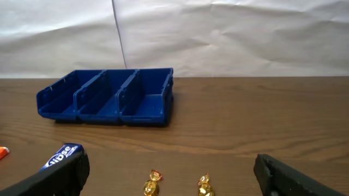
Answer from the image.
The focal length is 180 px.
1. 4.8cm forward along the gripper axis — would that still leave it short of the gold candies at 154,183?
Yes.
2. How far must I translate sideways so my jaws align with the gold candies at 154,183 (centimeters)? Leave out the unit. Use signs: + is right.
-3
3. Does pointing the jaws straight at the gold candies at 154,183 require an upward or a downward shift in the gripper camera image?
down
